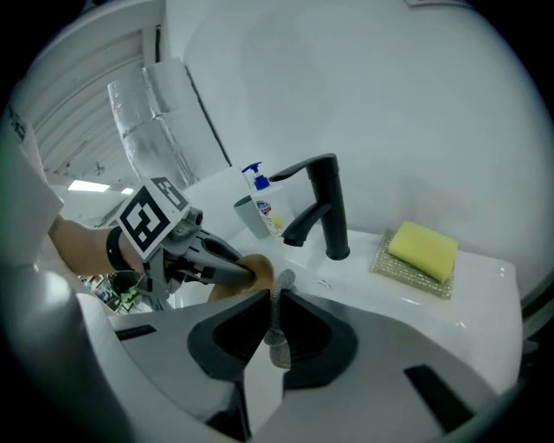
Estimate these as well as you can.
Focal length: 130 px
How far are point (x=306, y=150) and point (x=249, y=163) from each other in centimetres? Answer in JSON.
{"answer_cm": 25.5}
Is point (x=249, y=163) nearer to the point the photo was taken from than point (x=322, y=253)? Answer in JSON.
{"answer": false}
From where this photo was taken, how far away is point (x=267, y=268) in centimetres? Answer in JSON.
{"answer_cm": 17.7}
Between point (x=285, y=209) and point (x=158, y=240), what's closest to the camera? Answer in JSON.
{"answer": "point (x=158, y=240)"}
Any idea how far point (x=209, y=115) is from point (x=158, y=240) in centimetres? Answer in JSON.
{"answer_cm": 62.4}
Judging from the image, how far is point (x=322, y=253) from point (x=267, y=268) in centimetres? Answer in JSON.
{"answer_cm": 13.4}
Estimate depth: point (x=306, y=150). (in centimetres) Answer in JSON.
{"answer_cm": 26.7}
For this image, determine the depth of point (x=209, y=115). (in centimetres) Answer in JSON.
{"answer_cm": 44.0}
